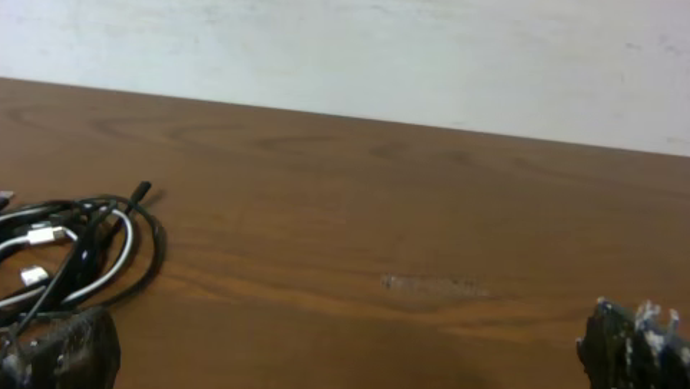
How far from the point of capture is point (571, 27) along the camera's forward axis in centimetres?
53.6

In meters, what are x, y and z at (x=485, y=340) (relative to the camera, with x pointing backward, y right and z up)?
(-0.315, 0.095, -0.098)

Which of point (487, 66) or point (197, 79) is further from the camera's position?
point (197, 79)

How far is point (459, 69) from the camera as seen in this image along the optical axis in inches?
22.64

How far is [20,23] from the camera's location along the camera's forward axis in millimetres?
603

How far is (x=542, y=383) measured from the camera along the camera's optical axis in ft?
0.953

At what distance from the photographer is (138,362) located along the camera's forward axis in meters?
0.281

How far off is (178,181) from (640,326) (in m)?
0.430

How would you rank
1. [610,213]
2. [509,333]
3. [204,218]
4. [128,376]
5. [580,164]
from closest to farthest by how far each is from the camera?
[128,376] < [509,333] < [204,218] < [610,213] < [580,164]

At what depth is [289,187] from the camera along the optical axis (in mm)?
460

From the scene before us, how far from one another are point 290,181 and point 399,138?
170mm

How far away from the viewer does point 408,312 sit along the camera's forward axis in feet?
1.092

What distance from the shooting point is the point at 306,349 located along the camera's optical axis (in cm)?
29.8

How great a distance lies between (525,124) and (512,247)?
0.257 m

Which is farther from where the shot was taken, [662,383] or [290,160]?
[290,160]

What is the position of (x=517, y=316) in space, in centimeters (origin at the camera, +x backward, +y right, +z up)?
(-33.7, 12.4, -8.8)

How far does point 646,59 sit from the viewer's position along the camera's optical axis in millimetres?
545

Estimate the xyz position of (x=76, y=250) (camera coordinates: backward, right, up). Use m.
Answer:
(-0.327, -0.190, -0.040)

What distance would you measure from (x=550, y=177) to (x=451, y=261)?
0.691 feet

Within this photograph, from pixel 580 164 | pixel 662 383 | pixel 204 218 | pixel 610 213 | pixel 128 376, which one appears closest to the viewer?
pixel 662 383

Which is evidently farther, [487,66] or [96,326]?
[487,66]

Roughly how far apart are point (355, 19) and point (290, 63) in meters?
0.100

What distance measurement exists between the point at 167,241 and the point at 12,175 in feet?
0.635
